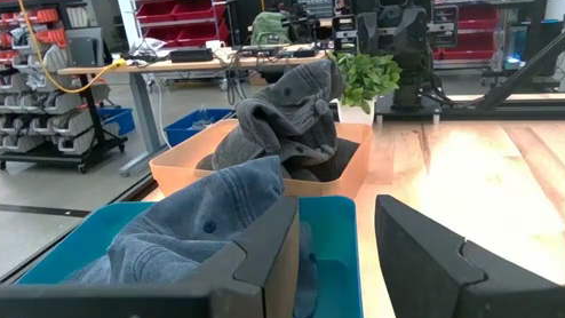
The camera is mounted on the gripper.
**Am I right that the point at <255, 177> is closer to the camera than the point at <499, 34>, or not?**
Yes

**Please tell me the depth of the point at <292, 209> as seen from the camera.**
Approximately 0.10 metres.

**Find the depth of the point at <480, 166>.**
That's 0.51 metres.

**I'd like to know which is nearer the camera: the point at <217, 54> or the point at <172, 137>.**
the point at <217, 54>

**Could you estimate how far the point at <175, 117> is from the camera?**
The point at <175, 117> sits about 3.63 metres away.

